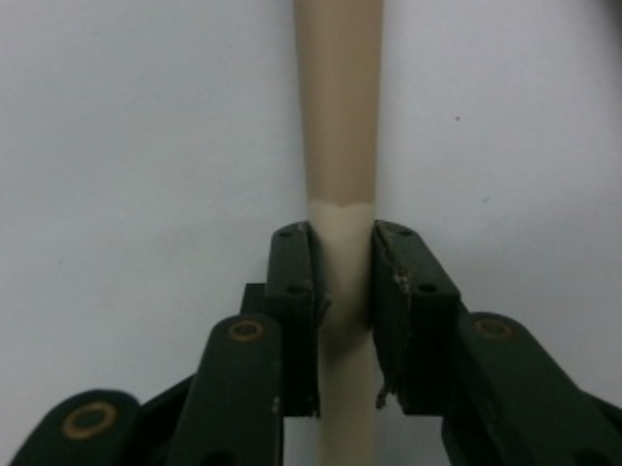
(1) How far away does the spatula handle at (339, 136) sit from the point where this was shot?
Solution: Maybe 88 millimeters.
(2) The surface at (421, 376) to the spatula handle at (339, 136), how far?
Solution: I get 47 millimeters.
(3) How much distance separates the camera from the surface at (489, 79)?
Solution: It's about 121 millimeters away.
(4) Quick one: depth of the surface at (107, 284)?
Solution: That's 122 millimeters.
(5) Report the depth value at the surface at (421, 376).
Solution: 77 millimeters, roughly.
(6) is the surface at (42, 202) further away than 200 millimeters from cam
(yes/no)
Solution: no
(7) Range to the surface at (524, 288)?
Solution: 124 millimeters.
